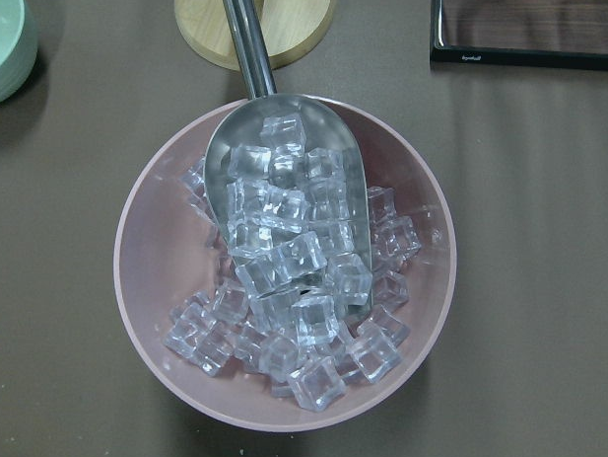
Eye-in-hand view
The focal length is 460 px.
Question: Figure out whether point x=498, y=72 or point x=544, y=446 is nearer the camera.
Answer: Point x=544, y=446.

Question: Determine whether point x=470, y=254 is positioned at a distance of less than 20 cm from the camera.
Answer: No.

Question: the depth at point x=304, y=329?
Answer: Approx. 26.0 cm.

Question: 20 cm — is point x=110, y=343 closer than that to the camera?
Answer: No.

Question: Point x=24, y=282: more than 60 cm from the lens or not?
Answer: No.

